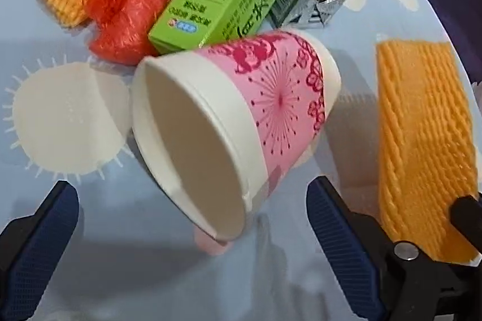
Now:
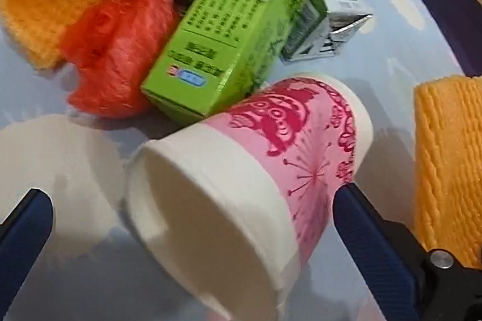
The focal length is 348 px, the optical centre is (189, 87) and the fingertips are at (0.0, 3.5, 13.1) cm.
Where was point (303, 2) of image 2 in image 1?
out of view
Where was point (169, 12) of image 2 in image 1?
out of view
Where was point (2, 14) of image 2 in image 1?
out of view
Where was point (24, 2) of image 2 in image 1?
out of view
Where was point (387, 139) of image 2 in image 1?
[364, 104]
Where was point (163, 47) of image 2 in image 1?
[166, 6]
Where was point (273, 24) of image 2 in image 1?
out of view
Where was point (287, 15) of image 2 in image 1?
out of view
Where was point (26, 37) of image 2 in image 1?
[57, 0]
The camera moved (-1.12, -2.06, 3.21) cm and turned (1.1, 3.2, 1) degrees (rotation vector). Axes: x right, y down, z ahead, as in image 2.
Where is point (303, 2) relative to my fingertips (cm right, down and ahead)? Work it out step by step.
In image 1: out of view, so can't triangulate
Depth ≈ 16.6 cm
Right of the camera ≈ 5.7 cm
Down from the camera ≈ -4.3 cm
From the fingertips = (right, down, depth) - fingertips = (5.7, -4.3, 16.6) - (0.0, 3.5, 13.1) = (5.7, -7.8, 3.5) cm
Between the fingers? no
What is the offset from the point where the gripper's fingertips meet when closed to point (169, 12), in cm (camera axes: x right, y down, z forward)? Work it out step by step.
In image 1: out of view, so can't triangulate
Depth ≈ 14.4 cm
Right of the camera = (x - centre x) · depth / focal length = (169 - 189) · 14.4 / 348 = -0.8 cm
Down from the camera = (y - centre y) · depth / focal length = (12 - 87) · 14.4 / 348 = -3.1 cm
From the fingertips = (right, down, depth) - fingertips = (-0.8, -3.1, 14.4) - (0.0, 3.5, 13.1) = (-0.8, -6.6, 1.3) cm
Between the fingers? no
